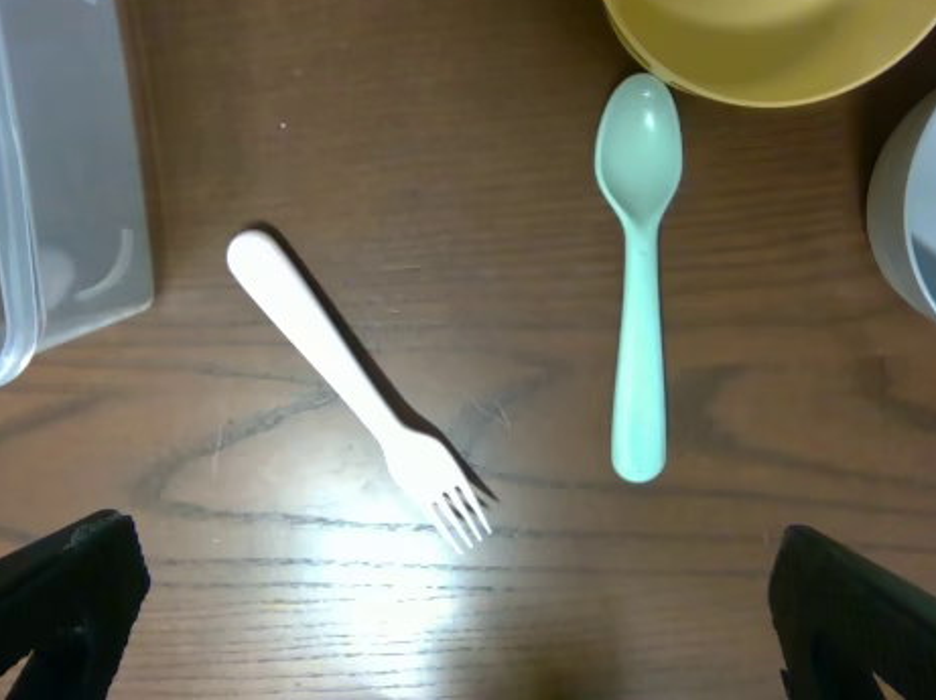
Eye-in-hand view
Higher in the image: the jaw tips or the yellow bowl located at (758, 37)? The yellow bowl located at (758, 37).
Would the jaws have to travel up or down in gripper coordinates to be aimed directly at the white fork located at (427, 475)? Down.
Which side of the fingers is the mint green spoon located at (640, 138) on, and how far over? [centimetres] 7 centimetres to the right.
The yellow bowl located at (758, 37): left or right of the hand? Right.
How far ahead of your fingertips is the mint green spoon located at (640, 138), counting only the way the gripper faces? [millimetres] Approx. 186 millimetres.
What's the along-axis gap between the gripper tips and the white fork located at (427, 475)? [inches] Approx. 6 inches.
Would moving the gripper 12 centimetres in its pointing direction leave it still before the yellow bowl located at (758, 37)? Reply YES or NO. YES.
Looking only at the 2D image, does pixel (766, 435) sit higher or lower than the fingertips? Higher.
